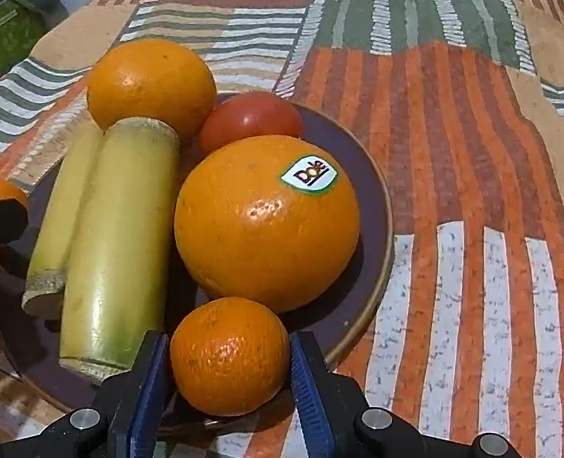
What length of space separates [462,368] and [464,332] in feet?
0.049

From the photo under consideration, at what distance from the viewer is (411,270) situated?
0.518 ft

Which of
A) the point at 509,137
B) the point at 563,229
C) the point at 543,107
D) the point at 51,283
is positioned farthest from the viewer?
the point at 543,107

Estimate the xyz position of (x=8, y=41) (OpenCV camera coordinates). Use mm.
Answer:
(-995, -734, 1117)

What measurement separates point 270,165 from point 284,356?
6.0 centimetres

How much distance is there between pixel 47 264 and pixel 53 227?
0.071 feet

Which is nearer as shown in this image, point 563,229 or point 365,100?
point 563,229

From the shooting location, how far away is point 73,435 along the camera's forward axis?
6.2 cm

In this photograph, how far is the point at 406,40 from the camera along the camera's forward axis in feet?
0.954

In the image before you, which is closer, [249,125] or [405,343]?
[405,343]

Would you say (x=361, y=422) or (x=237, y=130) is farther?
(x=237, y=130)

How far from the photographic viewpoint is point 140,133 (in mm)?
155

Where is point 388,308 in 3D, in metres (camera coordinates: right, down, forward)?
(0.041, 0.030, 0.148)

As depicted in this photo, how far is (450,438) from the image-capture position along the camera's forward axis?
12.1 cm

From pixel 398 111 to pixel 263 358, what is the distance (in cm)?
18.2

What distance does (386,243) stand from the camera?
15.4 centimetres

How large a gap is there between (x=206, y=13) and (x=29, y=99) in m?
0.207

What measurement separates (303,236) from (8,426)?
149 millimetres

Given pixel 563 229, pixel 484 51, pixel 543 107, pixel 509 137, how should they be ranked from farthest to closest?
1. pixel 484 51
2. pixel 543 107
3. pixel 509 137
4. pixel 563 229

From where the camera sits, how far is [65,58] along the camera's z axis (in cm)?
36.4

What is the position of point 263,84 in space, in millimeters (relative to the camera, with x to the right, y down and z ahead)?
(-11, -109, 288)

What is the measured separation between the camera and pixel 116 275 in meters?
0.124

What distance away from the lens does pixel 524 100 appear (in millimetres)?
245
